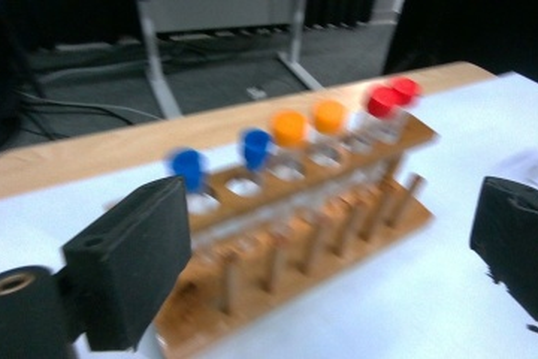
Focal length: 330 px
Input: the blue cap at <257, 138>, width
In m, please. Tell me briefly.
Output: Probably around 0.013 meters.
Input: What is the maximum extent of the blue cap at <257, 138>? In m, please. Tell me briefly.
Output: About 0.022 meters, I think.
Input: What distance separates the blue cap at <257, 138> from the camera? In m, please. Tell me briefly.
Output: About 0.167 meters.
